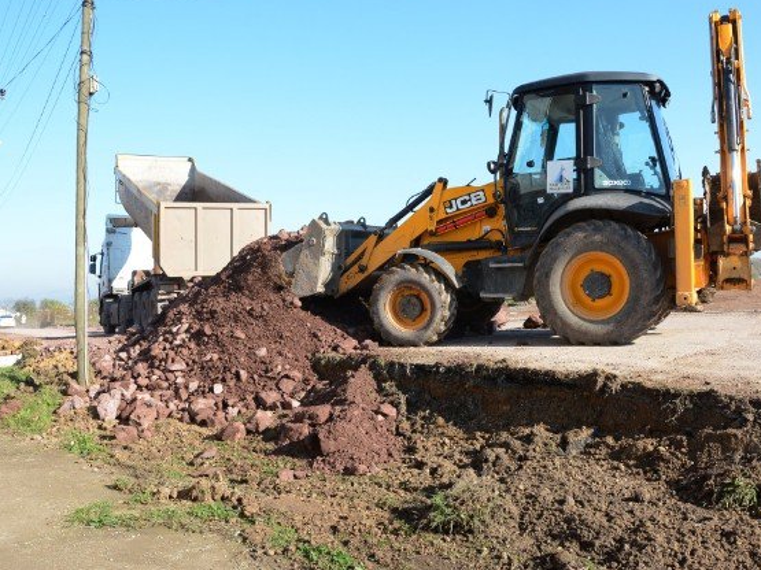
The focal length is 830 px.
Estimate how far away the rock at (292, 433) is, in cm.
811.7
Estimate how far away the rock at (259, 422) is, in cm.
885.9
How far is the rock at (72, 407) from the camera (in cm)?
1006.2
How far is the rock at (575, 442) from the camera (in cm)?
680.1
